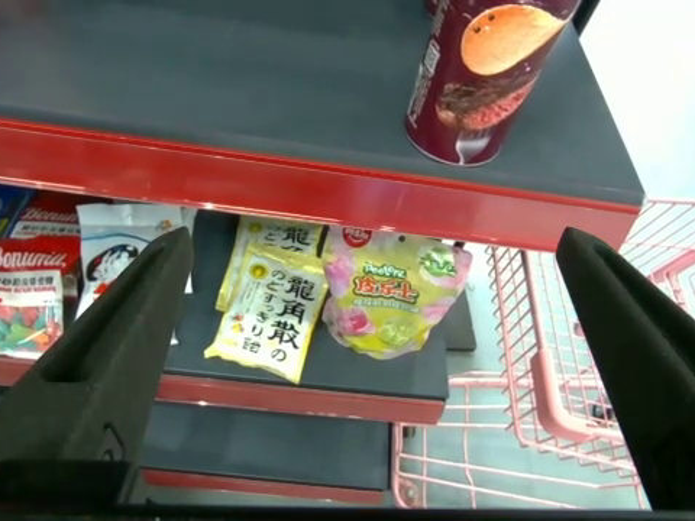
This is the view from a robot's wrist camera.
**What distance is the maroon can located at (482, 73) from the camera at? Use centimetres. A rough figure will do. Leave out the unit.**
25

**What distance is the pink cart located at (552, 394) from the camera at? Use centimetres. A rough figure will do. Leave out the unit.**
45

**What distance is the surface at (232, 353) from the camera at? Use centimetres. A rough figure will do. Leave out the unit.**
63

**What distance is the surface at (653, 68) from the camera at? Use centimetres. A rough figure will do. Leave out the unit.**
224

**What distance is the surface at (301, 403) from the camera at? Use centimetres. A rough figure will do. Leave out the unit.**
65

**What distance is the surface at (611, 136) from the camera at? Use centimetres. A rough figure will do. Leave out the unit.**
35

